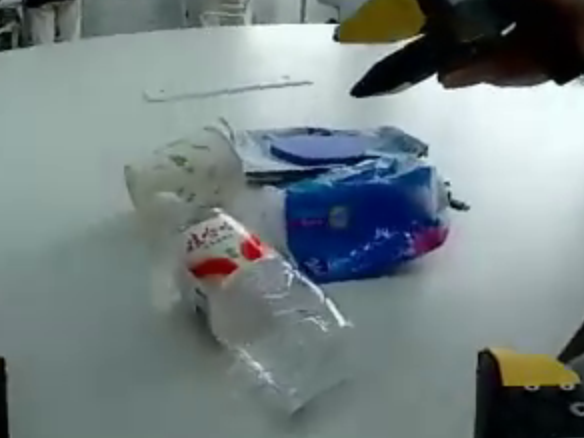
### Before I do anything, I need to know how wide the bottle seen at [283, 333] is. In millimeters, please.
58 millimeters

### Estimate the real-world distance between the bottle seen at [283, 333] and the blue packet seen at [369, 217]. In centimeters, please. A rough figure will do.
15 centimeters

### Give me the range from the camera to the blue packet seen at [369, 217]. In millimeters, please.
318 millimeters

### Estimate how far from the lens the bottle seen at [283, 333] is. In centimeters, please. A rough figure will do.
20 centimeters

